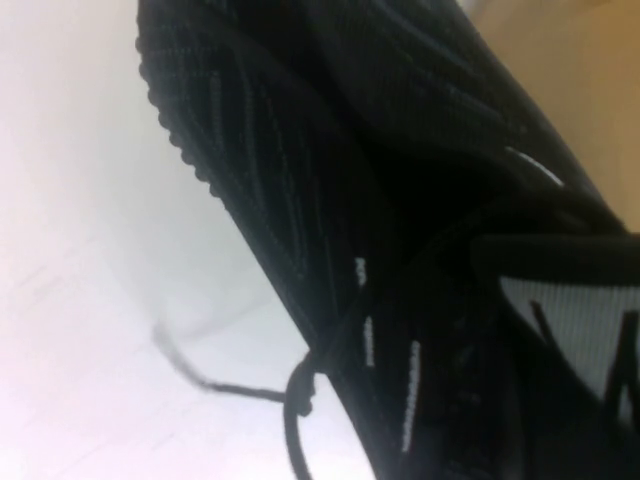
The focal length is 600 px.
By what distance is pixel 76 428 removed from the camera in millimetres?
360

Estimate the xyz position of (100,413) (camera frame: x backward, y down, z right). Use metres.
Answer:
(-0.362, 0.100, -0.126)

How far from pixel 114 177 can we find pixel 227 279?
0.097 metres

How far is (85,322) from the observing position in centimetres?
37.0

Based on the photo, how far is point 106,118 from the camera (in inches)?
15.32

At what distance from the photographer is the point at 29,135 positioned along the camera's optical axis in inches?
15.16

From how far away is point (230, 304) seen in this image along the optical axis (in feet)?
1.234

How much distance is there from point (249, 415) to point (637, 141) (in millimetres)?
303

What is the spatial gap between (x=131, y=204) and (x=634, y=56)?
0.333m

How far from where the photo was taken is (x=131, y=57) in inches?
15.56

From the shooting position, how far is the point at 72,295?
0.372 m

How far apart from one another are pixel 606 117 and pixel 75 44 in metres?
0.346

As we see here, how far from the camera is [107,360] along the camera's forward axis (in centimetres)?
36.7

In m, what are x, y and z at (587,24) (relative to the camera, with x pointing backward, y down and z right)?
(-0.383, -0.141, 0.174)

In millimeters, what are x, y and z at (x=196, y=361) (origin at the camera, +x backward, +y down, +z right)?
(-370, 70, -71)

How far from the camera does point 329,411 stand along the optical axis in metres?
0.368

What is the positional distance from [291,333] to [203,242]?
80mm

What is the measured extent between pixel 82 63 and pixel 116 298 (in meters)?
0.155
